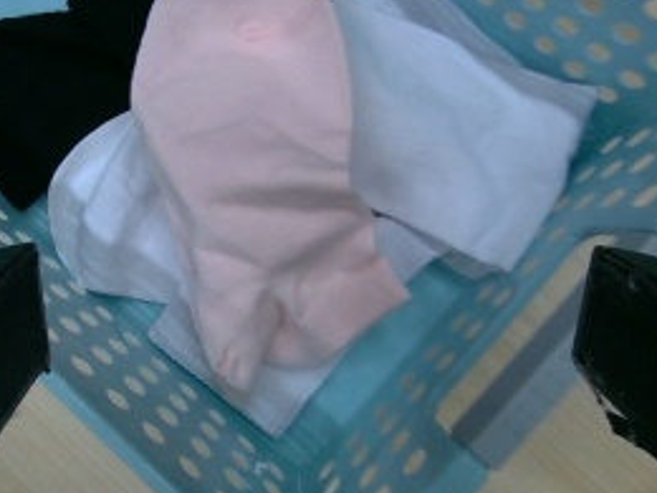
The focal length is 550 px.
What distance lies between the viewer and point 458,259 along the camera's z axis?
222mm

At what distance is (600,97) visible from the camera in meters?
0.225

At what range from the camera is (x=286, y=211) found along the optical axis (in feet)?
0.582

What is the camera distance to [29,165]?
0.218 meters

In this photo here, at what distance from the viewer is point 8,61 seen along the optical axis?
21.7 centimetres

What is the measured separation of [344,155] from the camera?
17.6 centimetres

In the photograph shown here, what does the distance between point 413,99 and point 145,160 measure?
11.0 cm

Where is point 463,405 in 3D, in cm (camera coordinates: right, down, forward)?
(3.9, 4.7, 17.1)

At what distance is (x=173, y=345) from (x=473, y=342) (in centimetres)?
11.5

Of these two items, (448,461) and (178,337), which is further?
(178,337)

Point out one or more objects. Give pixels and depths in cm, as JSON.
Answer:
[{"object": "pink sock", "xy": [256, 152], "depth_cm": 17.4}, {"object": "black garment", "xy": [29, 77], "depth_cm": 21.8}, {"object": "white cloth", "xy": [468, 140], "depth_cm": 21.5}]

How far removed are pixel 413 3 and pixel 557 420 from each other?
0.600 feet

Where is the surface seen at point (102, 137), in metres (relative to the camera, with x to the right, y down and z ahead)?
(-0.095, -0.046, 0.220)

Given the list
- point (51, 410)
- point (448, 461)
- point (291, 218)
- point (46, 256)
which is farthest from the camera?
point (51, 410)

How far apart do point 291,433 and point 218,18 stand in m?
0.166

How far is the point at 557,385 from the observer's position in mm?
157

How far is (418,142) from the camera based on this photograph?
0.690 ft

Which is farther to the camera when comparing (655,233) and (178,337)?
(178,337)
